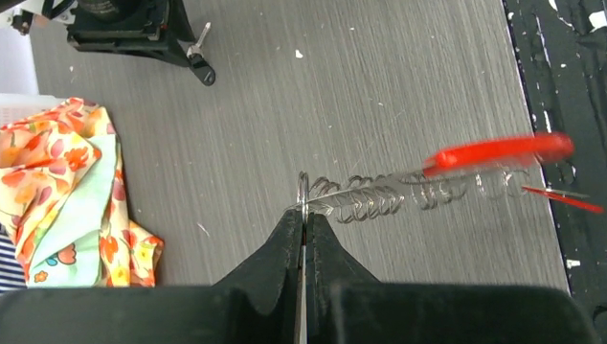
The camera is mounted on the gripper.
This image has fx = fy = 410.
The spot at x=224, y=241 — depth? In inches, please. 19.5in
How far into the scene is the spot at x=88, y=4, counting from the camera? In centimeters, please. 36.5cm
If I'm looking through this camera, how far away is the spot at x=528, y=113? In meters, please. 0.316m
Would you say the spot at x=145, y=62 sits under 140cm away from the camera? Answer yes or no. yes
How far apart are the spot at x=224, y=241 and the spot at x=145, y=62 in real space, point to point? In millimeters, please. 263mm
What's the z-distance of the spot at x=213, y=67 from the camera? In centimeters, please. 48.7cm
